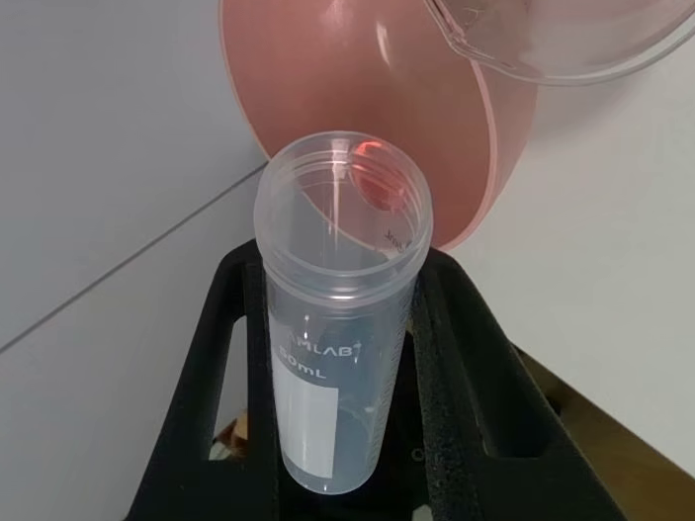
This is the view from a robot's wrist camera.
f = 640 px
[request] Where along the depth axis is the point at (220, 183), counting from the camera? Answer in mm.
[reply] Approximately 471 mm.
[request] Which is nearer to us in this shot, the point at (16, 262) or the point at (45, 26)?
[reply] Closer: the point at (45, 26)
[request] What distance is there between the point at (16, 262) and the point at (220, 183)? Answer in mm.
[reply] Best guess: 162 mm.
[request] Between the point at (62, 486) and the point at (35, 367), which is at greater depth?
[reply] The farther one is the point at (62, 486).
[request] How far away from the viewer does the point at (112, 370) sit? Answer in mm.
[reply] It's about 495 mm away.
[request] Say the depth of the point at (329, 103). Answer in mm.
[reply] 332 mm or so.
